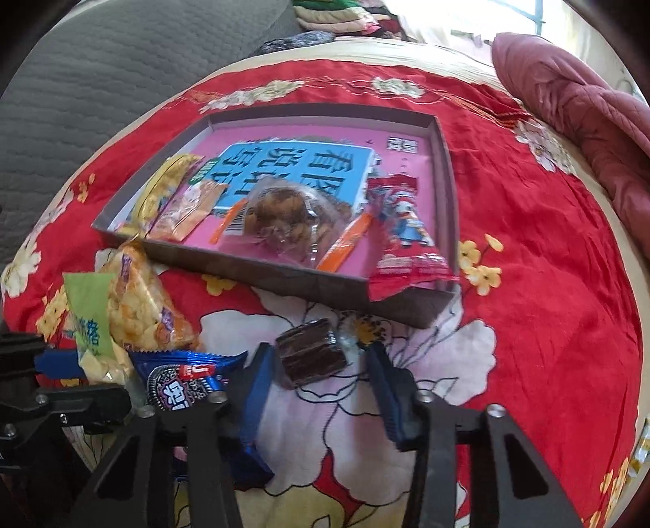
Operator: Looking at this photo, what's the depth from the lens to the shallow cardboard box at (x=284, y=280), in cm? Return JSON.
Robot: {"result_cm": 12.5}
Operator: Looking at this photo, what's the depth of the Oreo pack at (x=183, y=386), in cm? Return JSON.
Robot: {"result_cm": 9.5}
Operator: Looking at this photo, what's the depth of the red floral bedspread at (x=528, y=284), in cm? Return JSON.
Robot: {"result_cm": 12.8}
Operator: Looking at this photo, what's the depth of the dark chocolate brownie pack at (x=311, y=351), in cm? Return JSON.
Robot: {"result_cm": 10.7}
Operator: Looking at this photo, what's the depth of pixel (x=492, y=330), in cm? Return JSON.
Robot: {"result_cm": 11.1}
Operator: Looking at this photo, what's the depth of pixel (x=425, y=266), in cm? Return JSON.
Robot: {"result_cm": 9.6}
